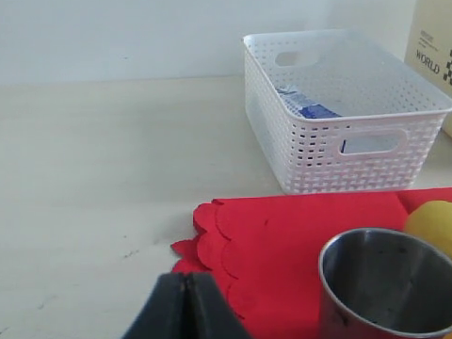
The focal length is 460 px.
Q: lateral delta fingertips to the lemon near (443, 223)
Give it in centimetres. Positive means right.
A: 18.0
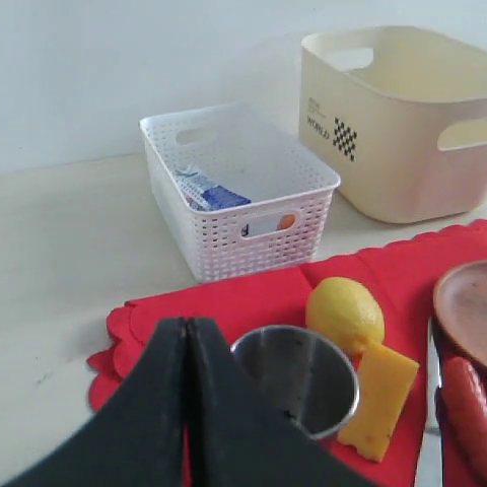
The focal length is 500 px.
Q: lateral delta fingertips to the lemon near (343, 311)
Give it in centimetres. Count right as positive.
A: 11.5
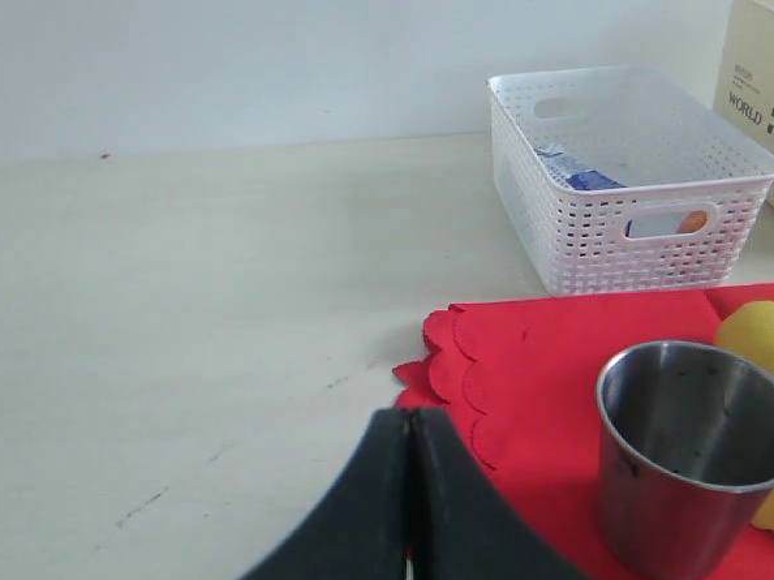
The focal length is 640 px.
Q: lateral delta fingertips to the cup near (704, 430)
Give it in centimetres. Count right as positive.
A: 13.1
